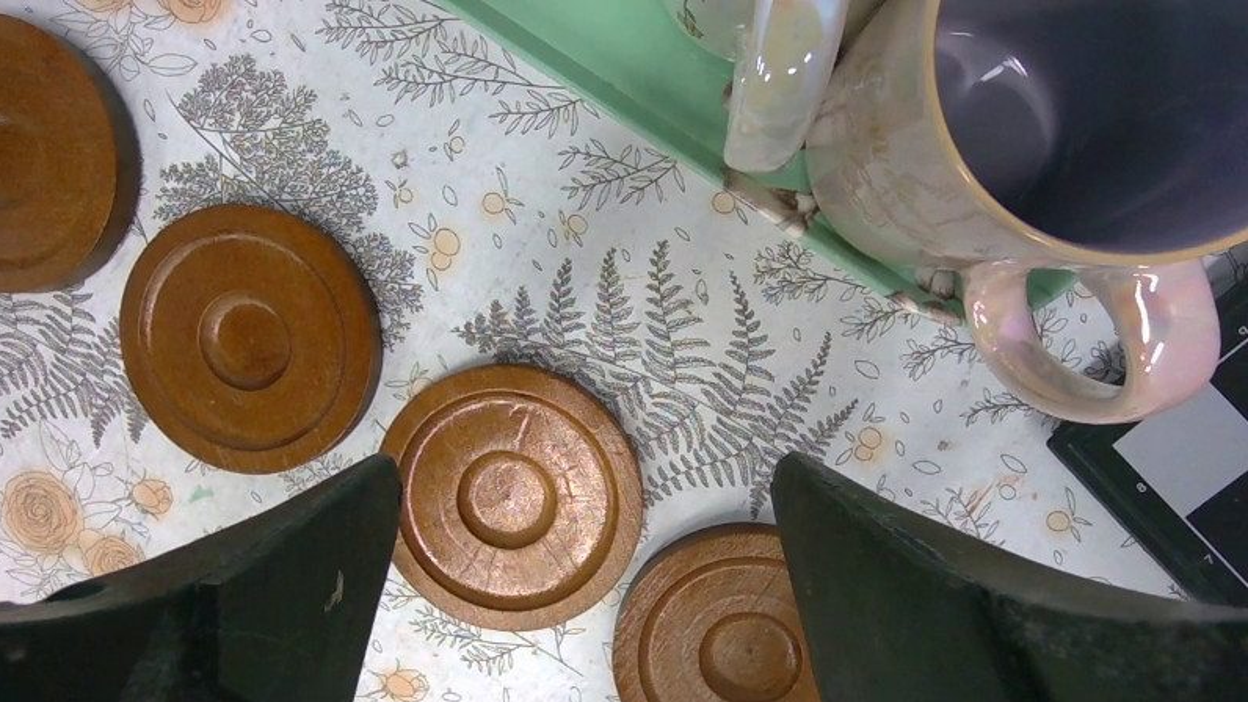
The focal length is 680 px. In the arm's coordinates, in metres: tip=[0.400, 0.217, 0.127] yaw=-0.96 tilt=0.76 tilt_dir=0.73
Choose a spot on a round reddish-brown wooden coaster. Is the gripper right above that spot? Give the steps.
Round reddish-brown wooden coaster: pixel (507, 442)
Going straight down, the gripper lands at: (624, 393)
Error right in the image ≈ -0.046 m
Error up in the image ≈ -0.019 m
Image right, in the arm's axes = (cos(yaw), sin(yaw)) = (cos(-0.96), sin(-0.96)) = (0.574, -0.819)
Image up, in the arm's axes = (-sin(yaw), cos(yaw)) = (0.819, 0.574)
Move = error right * image right + error up * image up = -0.046 * (0.574, -0.819) + (-0.019) * (0.819, 0.574) = (-0.042, 0.027) m
Target = tip + move = (0.400, 0.217) + (-0.042, 0.027) = (0.358, 0.244) m
Length of the move = sqrt((-0.042)^2 + 0.027^2) = 0.050 m
Lined up (within 0.02 m)? 0.050 >= 0.02, so no
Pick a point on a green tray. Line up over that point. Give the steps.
Green tray: pixel (613, 47)
Going straight down, the gripper lands at: (624, 393)
Error right in the image ≈ -0.003 m
Error up in the image ≈ 0.129 m
Image right, in the arm's axes = (cos(yaw), sin(yaw)) = (cos(-0.96), sin(-0.96)) = (0.574, -0.819)
Image up, in the arm's axes = (-sin(yaw), cos(yaw)) = (0.819, 0.574)
Move = error right * image right + error up * image up = -0.003 * (0.574, -0.819) + 0.129 * (0.819, 0.574) = (0.104, 0.077) m
Target = tip + move = (0.400, 0.217) + (0.104, 0.077) = (0.504, 0.294) m
Length of the move = sqrt(0.104^2 + 0.077^2) = 0.129 m
Lined up before the move (within 0.02 m)? 0.129 >= 0.02, so no
